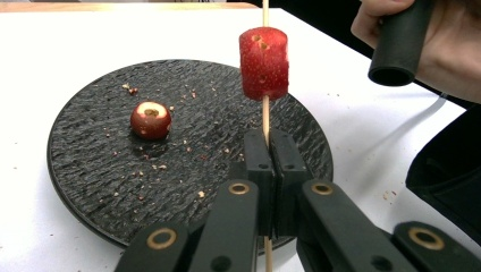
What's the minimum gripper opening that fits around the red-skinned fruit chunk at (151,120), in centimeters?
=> 2.9 centimeters.
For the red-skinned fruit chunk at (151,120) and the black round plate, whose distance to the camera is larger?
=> The red-skinned fruit chunk.
